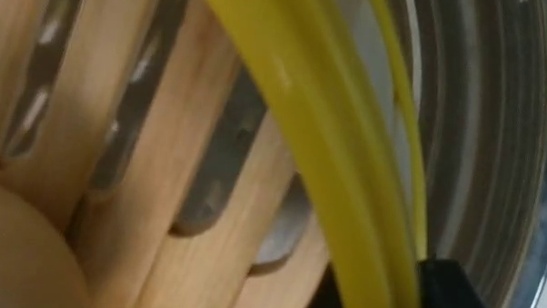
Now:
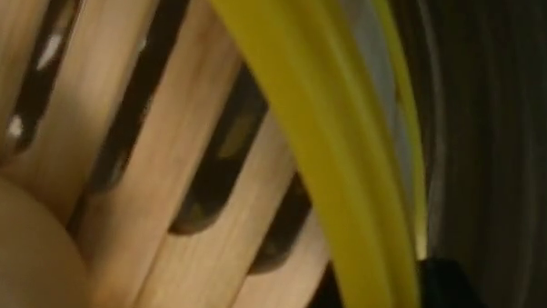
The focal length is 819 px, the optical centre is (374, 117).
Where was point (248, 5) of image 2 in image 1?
moved
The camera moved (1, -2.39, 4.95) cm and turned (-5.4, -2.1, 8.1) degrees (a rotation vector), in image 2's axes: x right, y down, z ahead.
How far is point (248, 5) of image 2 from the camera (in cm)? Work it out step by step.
In image 1: it moved, so can't triangulate
Estimated depth ~ 8.0 cm
